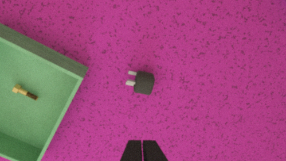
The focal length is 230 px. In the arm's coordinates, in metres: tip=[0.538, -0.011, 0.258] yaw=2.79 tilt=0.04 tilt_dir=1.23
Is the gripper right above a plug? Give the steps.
Plug: at (141, 82)
Spot straight below the gripper: (135, 45)
Gap right in the picture ≈ 0.012 m
Gap up in the picture ≈ -0.058 m
Picture right, in the arm's axes = (cos(yaw), sin(yaw)) = (cos(2.79), sin(2.79)) = (-0.939, 0.344)
Picture up, in the arm's axes = (-sin(yaw), cos(yaw)) = (-0.344, -0.939)
Move = gap right × picture right + gap up × picture up = 0.012 × (-0.939, 0.344) + (-0.058) × (-0.344, -0.939) = (0.009, 0.059) m
Goal = tip + move = (0.538, -0.011) + (0.009, 0.059) = (0.547, 0.048) m
Distance to move = √(0.009² + 0.059²) = 0.060 m
Lined up (within 0.02 m)? 0.060 ≥ 0.02, so no
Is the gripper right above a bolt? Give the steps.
Bolt: at (24, 92)
Spot straight below the gripper: (135, 45)
Gap right in the picture ≈ -0.210 m
Gap up in the picture ≈ -0.092 m
Picture right, in the arm's axes = (cos(yaw), sin(yaw)) = (cos(2.79), sin(2.79)) = (-0.939, 0.344)
Picture up, in the arm's axes = (-sin(yaw), cos(yaw)) = (-0.344, -0.939)
Move = gap right × picture right + gap up × picture up = -0.210 × (-0.939, 0.344) + (-0.092) × (-0.344, -0.939) = (0.229, 0.014) m
Goal = tip + move = (0.538, -0.011) + (0.229, 0.014) = (0.767, 0.003) m
Distance to move = √(0.229² + 0.014²) = 0.229 m
Lined up (within 0.02 m)? 0.229 ≥ 0.02, so no
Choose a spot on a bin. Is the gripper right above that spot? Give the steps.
Bin: at (8, 110)
Spot straight below the gripper: (135, 45)
Gap right in the picture ≈ -0.255 m
Gap up in the picture ≈ -0.139 m
Picture right, in the arm's axes = (cos(yaw), sin(yaw)) = (cos(2.79), sin(2.79)) = (-0.939, 0.344)
Picture up, in the arm's axes = (-sin(yaw), cos(yaw)) = (-0.344, -0.939)
Move = gap right × picture right + gap up × picture up = -0.255 × (-0.939, 0.344) + (-0.139) × (-0.344, -0.939) = (0.287, 0.043) m
Goal = tip + move = (0.538, -0.011) + (0.287, 0.043) = (0.825, 0.032) m
Distance to move = √(0.287² + 0.043²) = 0.290 m
Lined up (within 0.02 m)? 0.290 ≥ 0.02, so no
